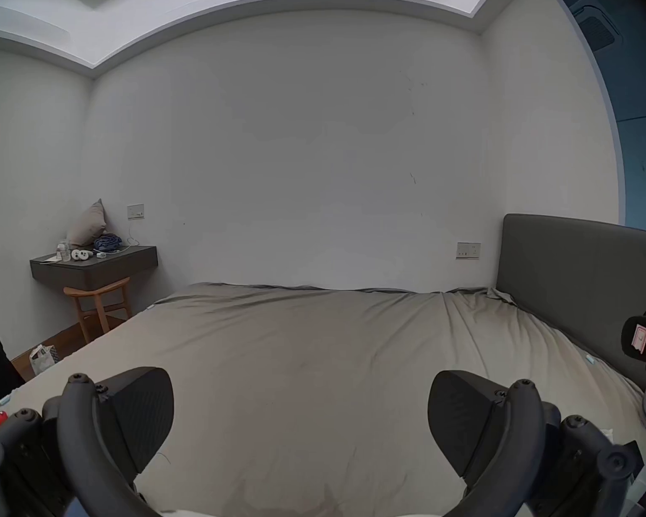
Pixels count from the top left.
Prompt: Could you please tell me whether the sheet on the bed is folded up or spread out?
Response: The sheet is spread out over the bed, with some wrinkles in it.

Prompt: Depth of the wooden chair at pixel (100, 306) from the viewer (centimeters)? Answer in a sentence.
Response: The photo places the wooden chair at pixel (100, 306) at a depth of 83.7cm.

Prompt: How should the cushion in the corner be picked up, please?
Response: Please grip its soft fabric gently and lift it slowly, so the small items near it aren't knocked over.

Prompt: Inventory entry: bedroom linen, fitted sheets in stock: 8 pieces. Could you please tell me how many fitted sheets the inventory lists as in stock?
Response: The inventory lists 8 pieces in stock.

Prompt: What's the distance from my viewpoint to the wall shelf at pixel (97, 269) (centimeters)? Answer in a sentence.
Response: The camera sees the wall shelf at pixel (97, 269) at a depth of 85.3cm.

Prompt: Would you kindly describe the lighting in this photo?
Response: Soft, rather dim indoor light

